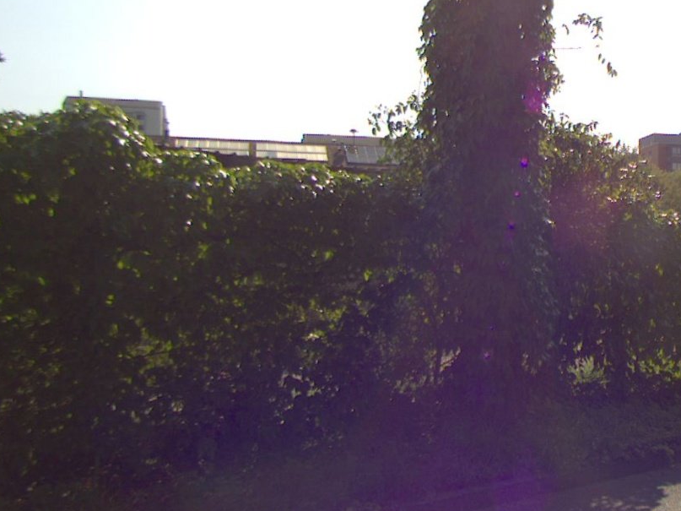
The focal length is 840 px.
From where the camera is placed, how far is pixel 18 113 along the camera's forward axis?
5425 centimetres

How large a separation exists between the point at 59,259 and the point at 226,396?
1469 mm

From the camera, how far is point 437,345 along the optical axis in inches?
269

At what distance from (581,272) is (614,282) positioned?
3.32 feet

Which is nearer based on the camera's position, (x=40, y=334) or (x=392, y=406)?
(x=40, y=334)

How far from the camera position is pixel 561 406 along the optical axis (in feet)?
23.4

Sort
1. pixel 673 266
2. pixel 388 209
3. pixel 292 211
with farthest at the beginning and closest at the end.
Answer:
1. pixel 673 266
2. pixel 388 209
3. pixel 292 211

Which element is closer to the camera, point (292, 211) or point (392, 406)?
point (292, 211)

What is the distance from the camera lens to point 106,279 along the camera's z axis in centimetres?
546

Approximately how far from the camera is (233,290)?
6.12 m

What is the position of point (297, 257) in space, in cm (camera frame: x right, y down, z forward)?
(-29, 2, 632)

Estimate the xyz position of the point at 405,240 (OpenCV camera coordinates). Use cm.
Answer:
(52, -11, 662)

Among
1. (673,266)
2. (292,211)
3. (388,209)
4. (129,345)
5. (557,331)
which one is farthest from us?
(673,266)

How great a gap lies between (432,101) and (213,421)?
2.94 metres

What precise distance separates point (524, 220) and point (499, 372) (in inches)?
46.5

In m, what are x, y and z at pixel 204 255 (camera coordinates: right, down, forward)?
(-0.92, 0.00, 6.15)

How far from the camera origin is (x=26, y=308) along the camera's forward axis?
5.24 metres

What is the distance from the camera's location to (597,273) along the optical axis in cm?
767

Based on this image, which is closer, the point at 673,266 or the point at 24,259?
the point at 24,259

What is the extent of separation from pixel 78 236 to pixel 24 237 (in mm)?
280

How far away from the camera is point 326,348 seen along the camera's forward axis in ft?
20.7

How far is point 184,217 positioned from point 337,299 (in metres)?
1.24

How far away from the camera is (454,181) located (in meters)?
6.57
